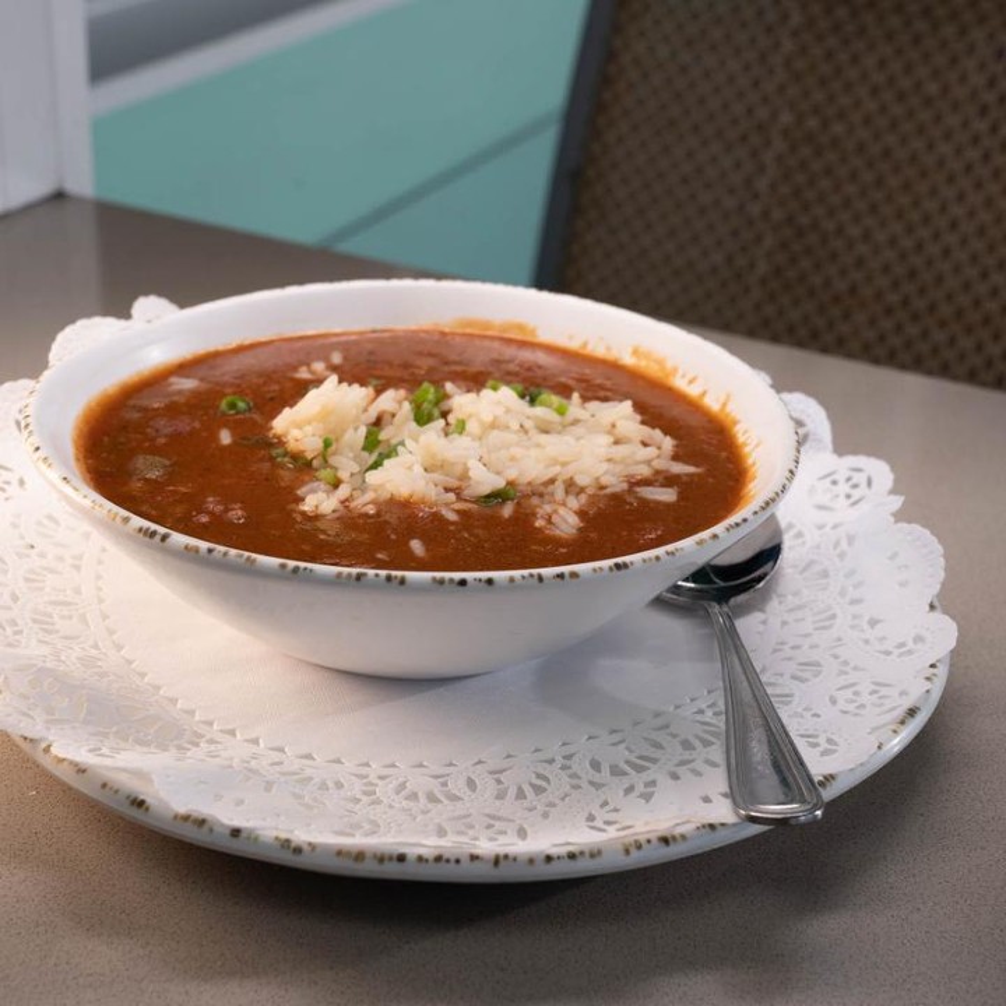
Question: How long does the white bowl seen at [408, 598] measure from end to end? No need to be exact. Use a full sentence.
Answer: The real-world length of the white bowl seen at [408, 598] comes to approximately 19 cm.

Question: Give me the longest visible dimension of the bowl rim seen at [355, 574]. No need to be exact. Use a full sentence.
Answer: The longest visible dimension of the bowl rim seen at [355, 574] is 19 cm.

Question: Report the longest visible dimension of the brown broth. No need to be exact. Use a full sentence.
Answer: Along its longest axis, the brown broth measures 19 cm.

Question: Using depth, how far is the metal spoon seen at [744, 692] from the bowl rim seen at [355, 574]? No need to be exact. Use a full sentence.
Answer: A string stretched from the metal spoon seen at [744, 692] to the bowl rim seen at [355, 574] would measure 12 cm.

